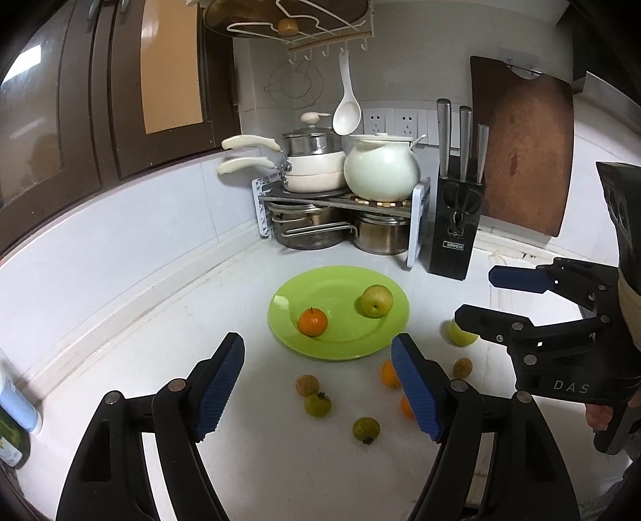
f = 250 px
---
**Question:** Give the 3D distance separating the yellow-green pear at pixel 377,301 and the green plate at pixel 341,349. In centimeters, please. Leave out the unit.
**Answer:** 8.9

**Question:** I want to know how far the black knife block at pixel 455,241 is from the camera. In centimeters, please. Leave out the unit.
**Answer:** 41.3

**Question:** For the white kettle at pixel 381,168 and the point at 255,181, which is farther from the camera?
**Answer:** point at 255,181

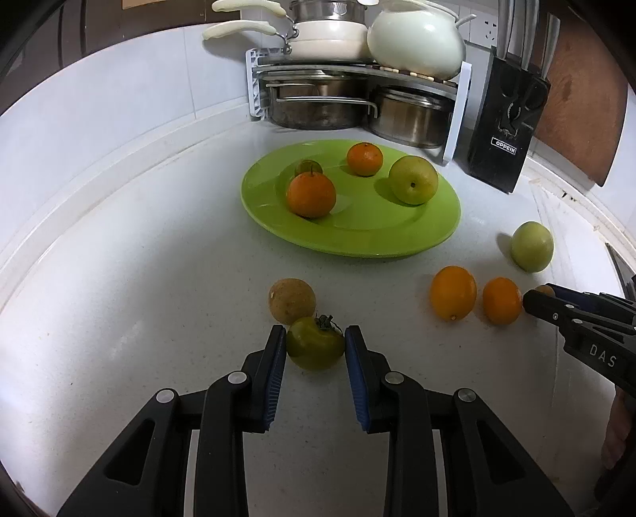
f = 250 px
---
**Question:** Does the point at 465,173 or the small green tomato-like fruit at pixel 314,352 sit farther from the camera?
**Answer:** point at 465,173

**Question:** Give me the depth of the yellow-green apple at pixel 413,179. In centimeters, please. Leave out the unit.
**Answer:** 19.7

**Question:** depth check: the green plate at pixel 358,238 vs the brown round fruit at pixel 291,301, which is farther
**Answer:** green plate

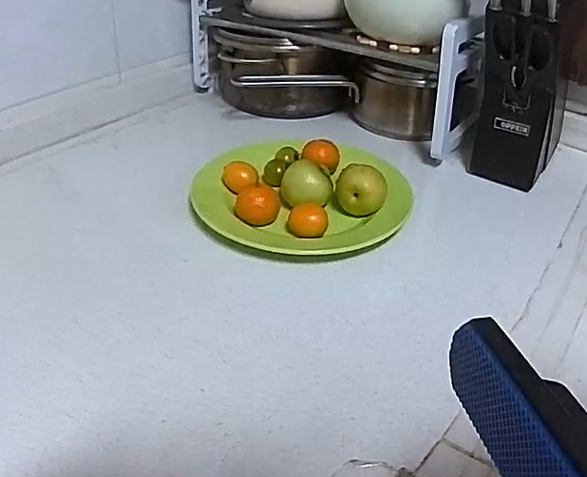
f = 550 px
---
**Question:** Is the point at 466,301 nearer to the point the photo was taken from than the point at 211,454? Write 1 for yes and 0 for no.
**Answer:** 0

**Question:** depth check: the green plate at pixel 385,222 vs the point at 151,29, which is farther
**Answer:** point at 151,29

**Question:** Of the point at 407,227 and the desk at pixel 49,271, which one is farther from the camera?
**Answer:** point at 407,227

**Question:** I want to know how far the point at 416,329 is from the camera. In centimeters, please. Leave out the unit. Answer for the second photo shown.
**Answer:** 14.4

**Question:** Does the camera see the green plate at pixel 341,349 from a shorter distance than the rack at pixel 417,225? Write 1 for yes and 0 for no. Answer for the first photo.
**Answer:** 1

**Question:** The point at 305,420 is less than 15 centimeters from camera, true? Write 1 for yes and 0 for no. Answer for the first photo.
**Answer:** 0

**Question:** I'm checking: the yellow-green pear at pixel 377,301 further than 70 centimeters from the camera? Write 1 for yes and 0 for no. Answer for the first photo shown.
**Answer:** 0

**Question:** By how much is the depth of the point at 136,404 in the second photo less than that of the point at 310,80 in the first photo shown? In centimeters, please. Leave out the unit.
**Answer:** 38.4

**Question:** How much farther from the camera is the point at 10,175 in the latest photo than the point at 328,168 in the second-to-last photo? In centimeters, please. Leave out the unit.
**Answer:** 31.5

